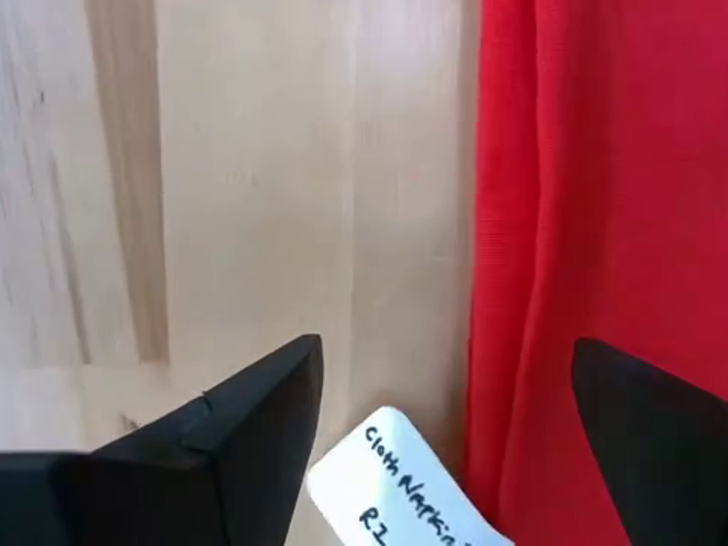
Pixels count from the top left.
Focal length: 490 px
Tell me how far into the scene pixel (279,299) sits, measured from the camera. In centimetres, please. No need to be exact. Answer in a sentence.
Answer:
Relative to the camera, pixel (279,299) sits at a depth of 13 centimetres.
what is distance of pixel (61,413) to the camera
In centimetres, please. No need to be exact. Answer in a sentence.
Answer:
In camera coordinates, pixel (61,413) has a depth of 13 centimetres.
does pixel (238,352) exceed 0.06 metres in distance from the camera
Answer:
Yes.
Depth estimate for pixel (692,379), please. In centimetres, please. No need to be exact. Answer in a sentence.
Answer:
Pixel (692,379) sits 13 centimetres from the camera.
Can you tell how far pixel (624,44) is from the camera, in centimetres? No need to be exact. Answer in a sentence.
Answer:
Pixel (624,44) lies at roughly 12 centimetres from the camera.
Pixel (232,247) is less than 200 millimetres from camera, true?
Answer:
Yes.
